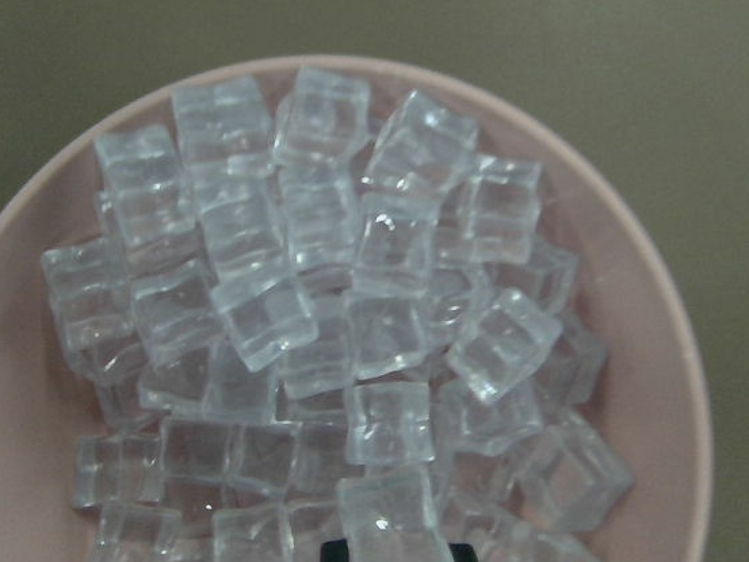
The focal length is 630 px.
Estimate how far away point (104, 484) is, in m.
0.203
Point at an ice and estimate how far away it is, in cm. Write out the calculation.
Location: (321, 118)
Edge pixels: (320, 163), (323, 71)
Size in pixels = √((323 - 320)² + (163 - 71)²) = 92 px
True size ≈ 2.5 cm
Depth = focal length · true size / size in pixels = 630 · 2.5 / 92 = 17.1 cm
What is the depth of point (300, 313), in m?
0.180
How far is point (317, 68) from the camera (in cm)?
17.4
